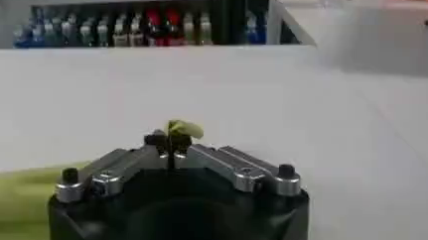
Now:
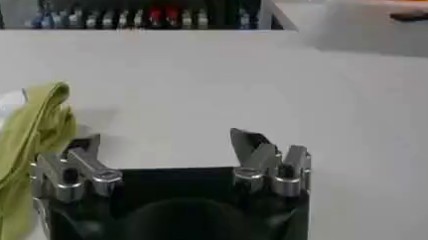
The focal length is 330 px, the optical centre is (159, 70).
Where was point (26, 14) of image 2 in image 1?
[16, 22]
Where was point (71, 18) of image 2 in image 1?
[63, 25]
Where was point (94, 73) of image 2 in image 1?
[65, 111]
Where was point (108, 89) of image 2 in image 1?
[78, 136]
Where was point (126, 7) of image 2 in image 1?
[123, 11]
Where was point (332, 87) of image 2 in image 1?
[368, 131]
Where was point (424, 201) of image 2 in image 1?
out of view
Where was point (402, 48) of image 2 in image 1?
out of view
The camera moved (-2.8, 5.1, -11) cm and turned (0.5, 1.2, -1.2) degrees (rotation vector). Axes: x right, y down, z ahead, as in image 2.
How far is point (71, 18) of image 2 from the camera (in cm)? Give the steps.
Match in image 1: (63, 25)
Lens distortion: small
Without the rotation = (63, 25) rotated by (-0.5, -1.2, 1.2) degrees = (57, 26)
Disparity in x = 57 - 71 = -14 px
Pixels from centre = 57 - 159 = -102 px
Depth = (focal length * move right - pixels from centre * move ahead) / disparity = (330 * (-2.8) - (-102) * (-11)) / (-14) = (-924 - 1122) / (-14) = -2046 / (-14) = 146.1 cm
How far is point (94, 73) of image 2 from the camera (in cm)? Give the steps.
Match in image 1: (65, 111)
Lens distortion: small
Without the rotation = (65, 111) rotated by (-0.5, -1.2, 1.2) degrees = (56, 112)
Disparity in y = 112 - 73 = 39 px
Pixels from centre = 112 - 70 = 42 px
Depth = (focal length * move down - pixels from centre * move ahead) / disparity = (330 * 5.1 - 42 * (-11)) / 39 = (1683 - (-462)) / 39 = 2145 / 39 = 55.0 cm
